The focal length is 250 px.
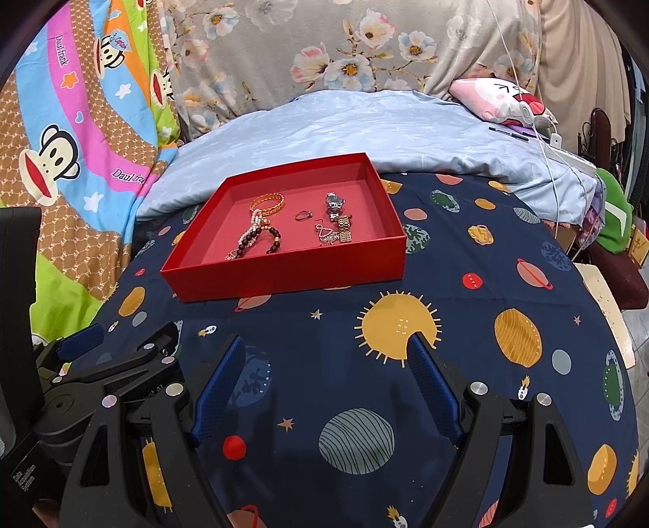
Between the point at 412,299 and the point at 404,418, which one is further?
the point at 412,299

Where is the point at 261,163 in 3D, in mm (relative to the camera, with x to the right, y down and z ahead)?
(-127, -215, 447)

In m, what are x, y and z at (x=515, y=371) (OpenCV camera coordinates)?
(0.146, 0.075, 0.142)

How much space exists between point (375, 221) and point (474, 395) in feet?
0.864

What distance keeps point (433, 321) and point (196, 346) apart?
0.698 feet

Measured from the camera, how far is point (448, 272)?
224 mm

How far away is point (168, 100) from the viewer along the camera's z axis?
70.6 cm

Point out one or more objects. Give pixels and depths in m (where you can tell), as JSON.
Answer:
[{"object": "gold link band", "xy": [344, 233]}, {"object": "small ring", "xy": [304, 215]}, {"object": "floor", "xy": [632, 325]}, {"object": "shallow red box", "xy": [292, 270], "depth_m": 0.216}, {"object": "pink plush pillow", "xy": [499, 99], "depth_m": 0.575}, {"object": "dark bead bracelet", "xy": [259, 239]}]

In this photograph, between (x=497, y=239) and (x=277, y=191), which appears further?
(x=277, y=191)

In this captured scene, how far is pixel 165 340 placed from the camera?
128 mm

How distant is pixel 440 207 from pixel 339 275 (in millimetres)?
189

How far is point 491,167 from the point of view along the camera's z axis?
0.360 meters

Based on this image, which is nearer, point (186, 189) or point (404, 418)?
point (404, 418)

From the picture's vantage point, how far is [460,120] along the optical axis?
0.639m

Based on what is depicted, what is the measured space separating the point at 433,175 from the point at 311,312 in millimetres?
314

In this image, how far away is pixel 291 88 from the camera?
0.903 m

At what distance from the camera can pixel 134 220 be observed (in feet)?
1.400

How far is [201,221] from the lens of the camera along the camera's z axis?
307mm
